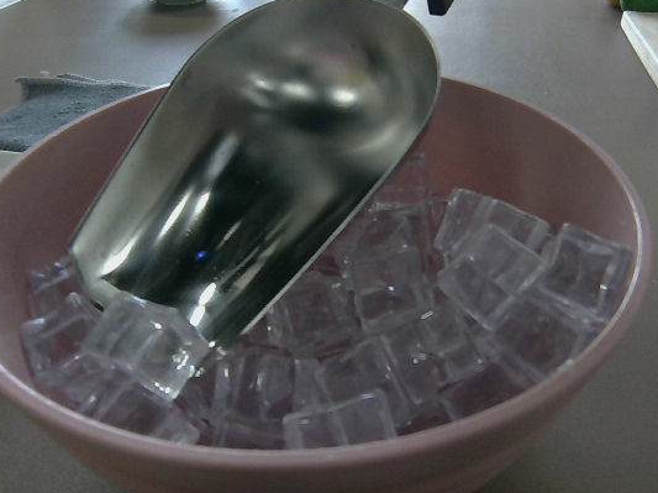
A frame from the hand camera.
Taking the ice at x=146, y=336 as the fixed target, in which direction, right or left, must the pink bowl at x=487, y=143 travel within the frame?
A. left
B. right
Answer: A. left
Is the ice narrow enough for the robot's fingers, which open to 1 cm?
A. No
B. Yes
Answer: A. No
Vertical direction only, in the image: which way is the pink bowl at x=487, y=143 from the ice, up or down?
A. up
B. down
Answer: A. up
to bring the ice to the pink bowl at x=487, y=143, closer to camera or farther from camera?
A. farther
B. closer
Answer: A. farther
